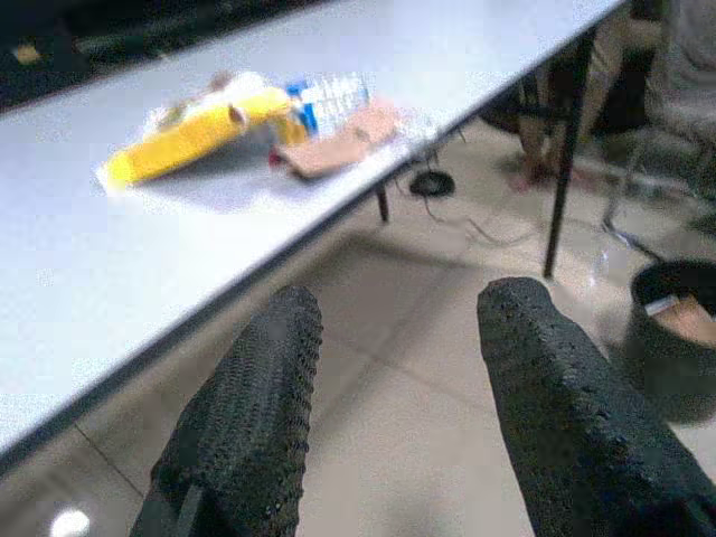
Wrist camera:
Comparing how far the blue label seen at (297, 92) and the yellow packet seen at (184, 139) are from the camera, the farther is the blue label.
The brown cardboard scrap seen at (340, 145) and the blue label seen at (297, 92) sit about 10.6 cm from each other.
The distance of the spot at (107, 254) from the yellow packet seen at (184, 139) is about 13.0 cm.
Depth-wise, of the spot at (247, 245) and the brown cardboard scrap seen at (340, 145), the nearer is the spot at (247, 245).
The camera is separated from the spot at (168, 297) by 28.9 cm.
